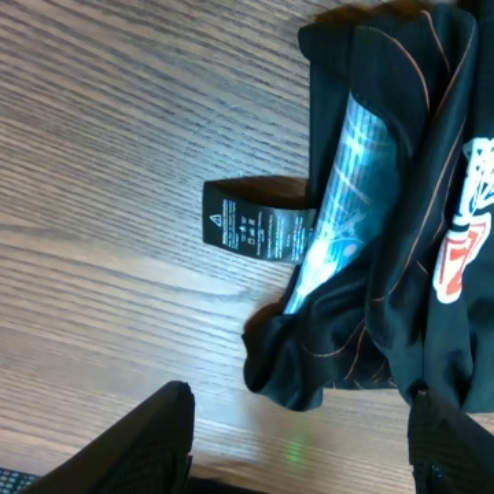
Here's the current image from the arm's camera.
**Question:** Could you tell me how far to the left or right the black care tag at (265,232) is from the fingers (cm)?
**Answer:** Left 1.5 cm

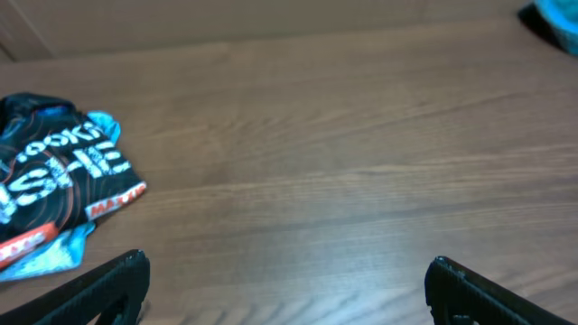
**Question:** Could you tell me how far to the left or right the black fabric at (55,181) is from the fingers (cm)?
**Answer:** Left 27.5 cm

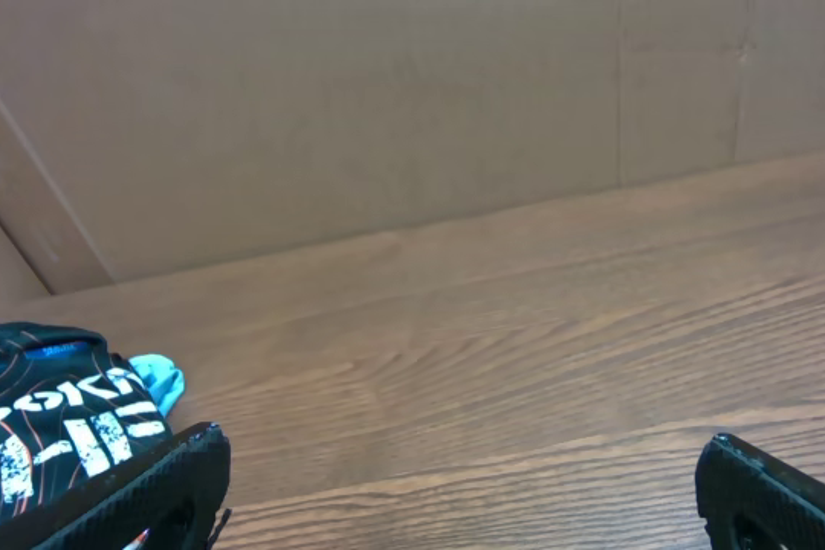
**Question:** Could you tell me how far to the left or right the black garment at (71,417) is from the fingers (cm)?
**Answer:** Left 24.7 cm

